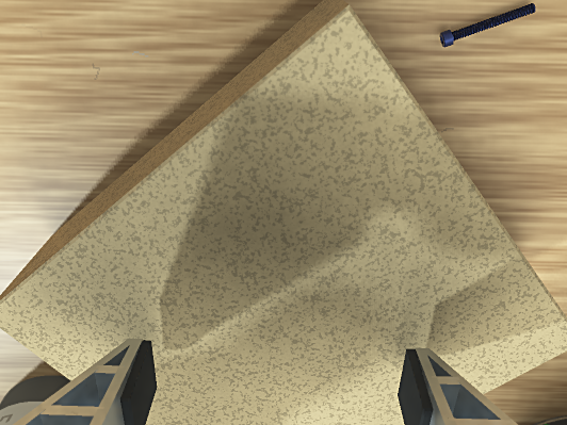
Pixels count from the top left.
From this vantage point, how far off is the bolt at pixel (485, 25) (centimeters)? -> Depth: 15.4cm.
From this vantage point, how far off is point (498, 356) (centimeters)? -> Depth: 15.1cm.
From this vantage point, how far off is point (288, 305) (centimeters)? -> Depth: 14.3cm.
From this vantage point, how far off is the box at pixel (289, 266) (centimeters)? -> Depth: 13.7cm.
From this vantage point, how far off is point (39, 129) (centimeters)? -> Depth: 17.3cm.
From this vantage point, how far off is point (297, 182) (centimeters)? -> Depth: 12.7cm.
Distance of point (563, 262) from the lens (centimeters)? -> Around 19.5cm.
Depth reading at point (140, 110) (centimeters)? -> Roughly 17.0cm from the viewpoint.
